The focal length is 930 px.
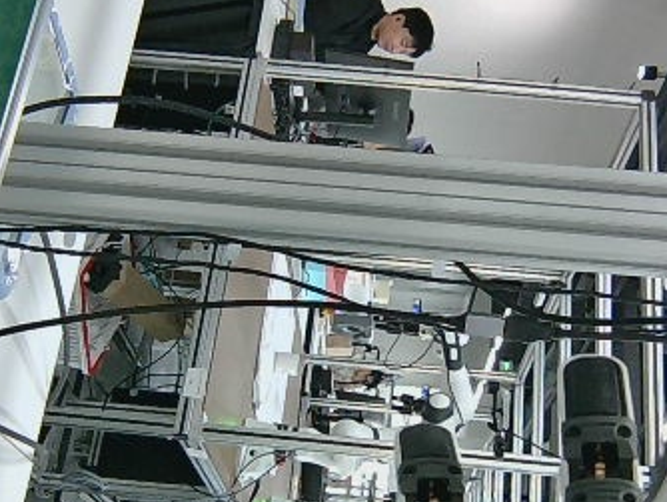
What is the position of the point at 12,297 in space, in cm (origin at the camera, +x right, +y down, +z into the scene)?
(-37.0, 5.4, 107.8)

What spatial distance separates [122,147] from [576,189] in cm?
27.7

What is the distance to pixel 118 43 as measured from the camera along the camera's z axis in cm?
144.6

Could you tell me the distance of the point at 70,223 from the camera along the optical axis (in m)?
0.581

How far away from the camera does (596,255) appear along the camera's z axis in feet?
1.804

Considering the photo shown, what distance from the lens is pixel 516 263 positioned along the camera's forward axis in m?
0.565

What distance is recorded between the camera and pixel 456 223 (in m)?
0.557

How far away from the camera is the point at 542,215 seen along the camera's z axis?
553 millimetres

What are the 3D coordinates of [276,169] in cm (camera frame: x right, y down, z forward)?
(-3.5, -4.9, 57.3)

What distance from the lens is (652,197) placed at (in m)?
0.553

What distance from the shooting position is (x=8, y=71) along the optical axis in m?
0.433

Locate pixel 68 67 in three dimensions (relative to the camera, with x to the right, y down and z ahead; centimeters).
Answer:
(-28.5, -19.6, 102.8)

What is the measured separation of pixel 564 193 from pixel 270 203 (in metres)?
0.176

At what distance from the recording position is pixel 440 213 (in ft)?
1.831
